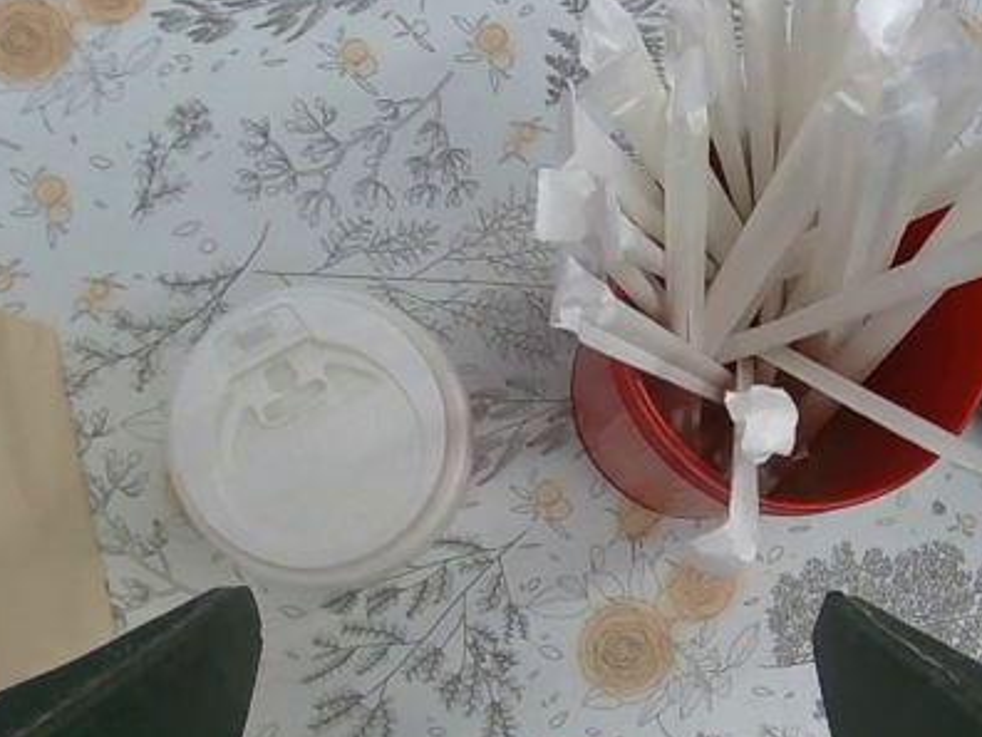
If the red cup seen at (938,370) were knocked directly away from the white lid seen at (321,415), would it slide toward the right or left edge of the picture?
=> right
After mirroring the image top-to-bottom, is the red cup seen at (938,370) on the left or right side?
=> right
